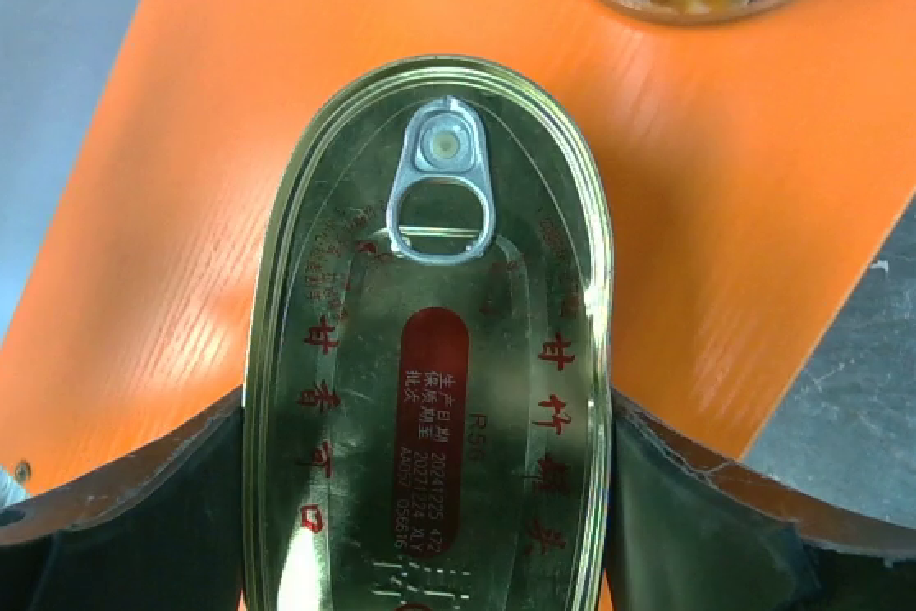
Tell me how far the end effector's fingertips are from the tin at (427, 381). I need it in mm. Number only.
26
